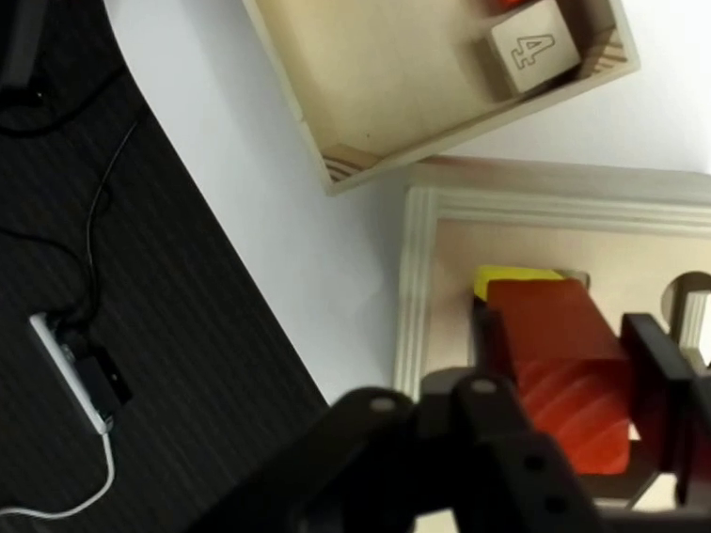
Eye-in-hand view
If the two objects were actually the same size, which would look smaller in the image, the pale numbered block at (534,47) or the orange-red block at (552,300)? the pale numbered block
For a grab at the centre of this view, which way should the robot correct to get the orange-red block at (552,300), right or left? right
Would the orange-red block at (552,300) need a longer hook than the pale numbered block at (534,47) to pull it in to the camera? no
